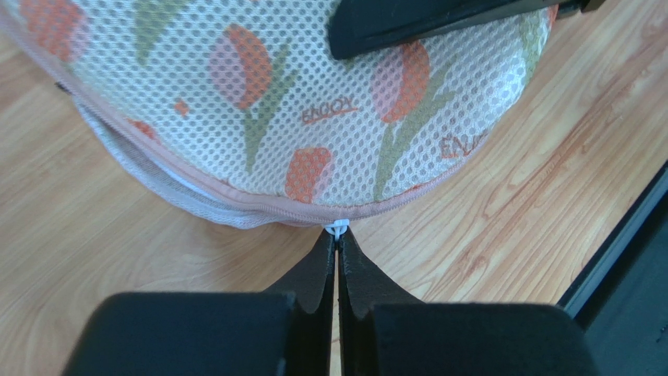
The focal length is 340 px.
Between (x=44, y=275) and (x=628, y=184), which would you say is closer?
(x=44, y=275)

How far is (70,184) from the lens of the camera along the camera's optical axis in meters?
0.14

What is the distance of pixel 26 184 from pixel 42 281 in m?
0.04

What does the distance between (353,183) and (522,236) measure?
0.13 metres

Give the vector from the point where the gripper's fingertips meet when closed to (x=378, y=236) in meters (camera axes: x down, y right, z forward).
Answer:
(0.004, 0.021, 0.024)

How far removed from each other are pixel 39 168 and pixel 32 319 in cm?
6.0

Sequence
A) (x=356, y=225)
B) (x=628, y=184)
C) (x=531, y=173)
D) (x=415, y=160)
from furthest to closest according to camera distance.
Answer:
(x=628, y=184), (x=531, y=173), (x=356, y=225), (x=415, y=160)

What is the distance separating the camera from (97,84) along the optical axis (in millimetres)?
119

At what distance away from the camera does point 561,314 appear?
0.03 m

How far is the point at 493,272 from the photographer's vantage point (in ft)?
0.63

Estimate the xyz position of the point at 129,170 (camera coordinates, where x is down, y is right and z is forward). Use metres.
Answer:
(-0.009, -0.088, 0.141)

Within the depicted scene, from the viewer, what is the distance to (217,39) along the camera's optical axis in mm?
123

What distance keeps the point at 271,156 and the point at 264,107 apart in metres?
0.02

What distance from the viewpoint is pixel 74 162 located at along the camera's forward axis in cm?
13.8

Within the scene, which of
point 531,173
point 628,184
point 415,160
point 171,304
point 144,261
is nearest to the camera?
point 171,304

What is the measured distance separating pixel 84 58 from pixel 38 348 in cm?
11.4

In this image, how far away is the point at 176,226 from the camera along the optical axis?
0.486ft

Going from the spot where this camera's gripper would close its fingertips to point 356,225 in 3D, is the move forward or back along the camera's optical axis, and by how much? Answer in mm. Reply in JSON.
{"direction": "forward", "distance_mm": 21}

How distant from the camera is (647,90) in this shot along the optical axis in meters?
0.23

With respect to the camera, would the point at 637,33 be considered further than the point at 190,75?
Yes

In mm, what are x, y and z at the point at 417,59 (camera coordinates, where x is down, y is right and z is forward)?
(-45, 27, 116)

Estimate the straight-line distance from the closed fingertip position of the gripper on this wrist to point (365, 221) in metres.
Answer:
0.03

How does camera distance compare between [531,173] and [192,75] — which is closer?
[192,75]

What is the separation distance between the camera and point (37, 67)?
0.14 meters

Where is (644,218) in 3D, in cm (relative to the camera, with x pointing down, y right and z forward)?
(1.8, 20.8, 22.7)

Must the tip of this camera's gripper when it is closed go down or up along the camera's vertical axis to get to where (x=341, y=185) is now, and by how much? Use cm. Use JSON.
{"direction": "up", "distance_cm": 2.1}
